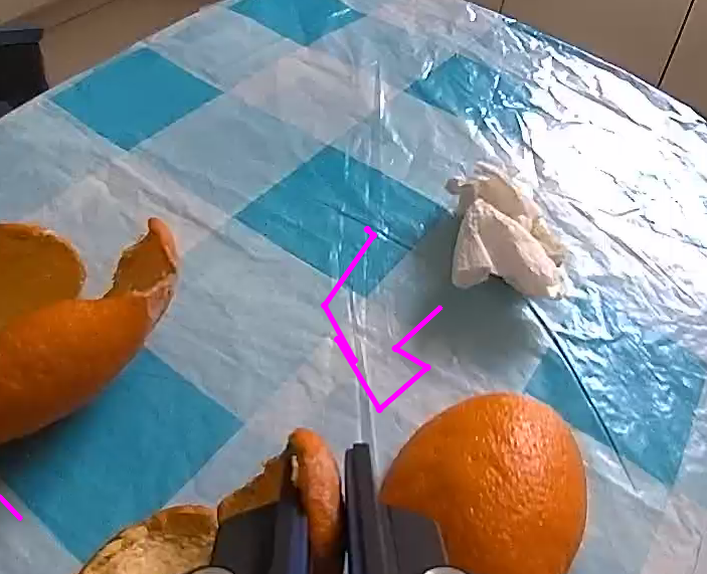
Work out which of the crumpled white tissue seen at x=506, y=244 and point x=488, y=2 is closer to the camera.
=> crumpled white tissue seen at x=506, y=244
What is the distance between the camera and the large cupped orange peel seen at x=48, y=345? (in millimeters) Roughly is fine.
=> 127
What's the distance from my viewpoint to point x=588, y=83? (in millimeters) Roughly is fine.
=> 307
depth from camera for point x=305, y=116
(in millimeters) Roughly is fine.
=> 251
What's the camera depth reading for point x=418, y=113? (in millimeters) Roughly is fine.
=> 264
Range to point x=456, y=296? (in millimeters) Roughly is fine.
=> 196
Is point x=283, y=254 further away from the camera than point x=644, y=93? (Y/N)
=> N
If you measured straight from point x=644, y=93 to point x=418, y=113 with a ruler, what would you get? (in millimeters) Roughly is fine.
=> 147
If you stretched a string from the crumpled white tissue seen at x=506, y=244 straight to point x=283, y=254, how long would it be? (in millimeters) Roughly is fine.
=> 71
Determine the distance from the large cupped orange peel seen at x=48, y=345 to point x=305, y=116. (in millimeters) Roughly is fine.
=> 158
